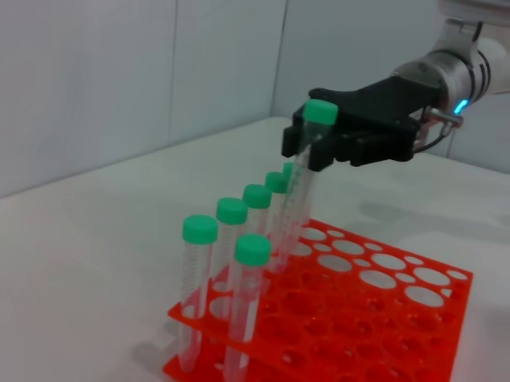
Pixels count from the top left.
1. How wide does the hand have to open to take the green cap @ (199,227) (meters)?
The width of the green cap @ (199,227) is 0.02 meters.
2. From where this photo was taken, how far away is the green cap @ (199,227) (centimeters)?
The green cap @ (199,227) appears at a camera distance of 29 centimeters.
